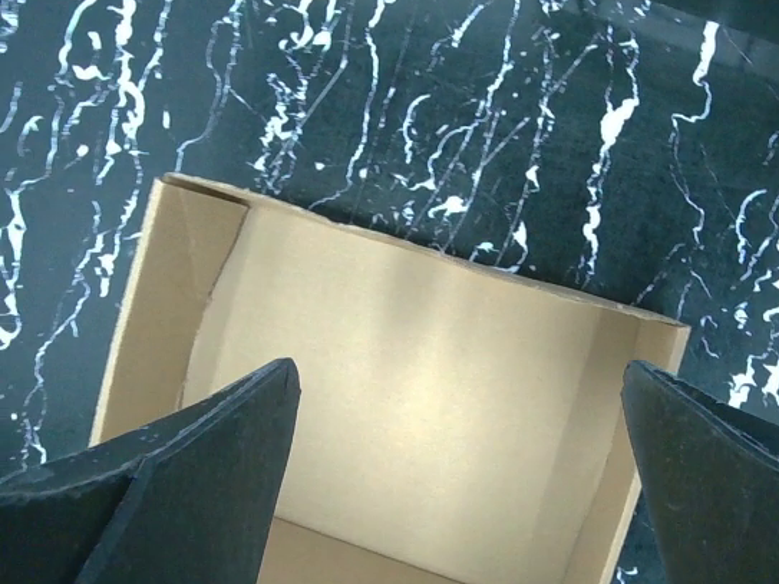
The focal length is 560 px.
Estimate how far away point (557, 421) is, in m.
0.31
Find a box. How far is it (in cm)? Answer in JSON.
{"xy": [461, 488], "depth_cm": 32.0}
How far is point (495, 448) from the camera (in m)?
0.32
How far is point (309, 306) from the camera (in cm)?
32.8
